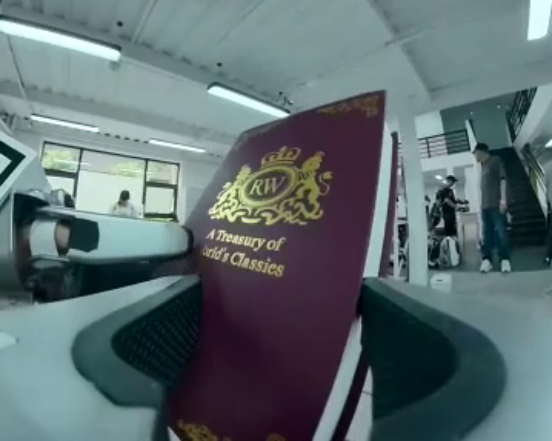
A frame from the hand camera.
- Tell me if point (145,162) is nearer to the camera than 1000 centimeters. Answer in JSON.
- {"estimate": true}
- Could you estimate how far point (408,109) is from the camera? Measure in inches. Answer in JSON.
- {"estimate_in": 116.9}
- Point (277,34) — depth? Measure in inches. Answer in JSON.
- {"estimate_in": 70.9}
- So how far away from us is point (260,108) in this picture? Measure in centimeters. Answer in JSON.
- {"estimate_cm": 272.9}
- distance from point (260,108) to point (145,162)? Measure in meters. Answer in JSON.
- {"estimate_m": 4.533}
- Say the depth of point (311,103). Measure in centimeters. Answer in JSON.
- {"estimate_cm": 334.3}
